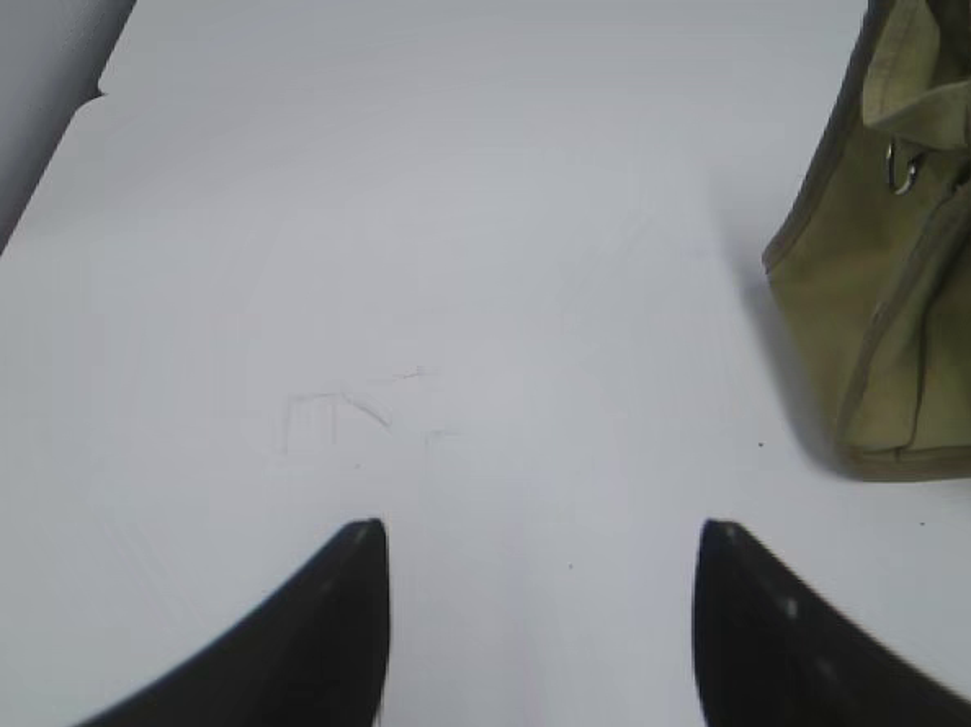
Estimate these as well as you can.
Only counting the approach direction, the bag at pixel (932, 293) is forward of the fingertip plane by 24.5 cm.
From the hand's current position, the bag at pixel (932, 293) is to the right.
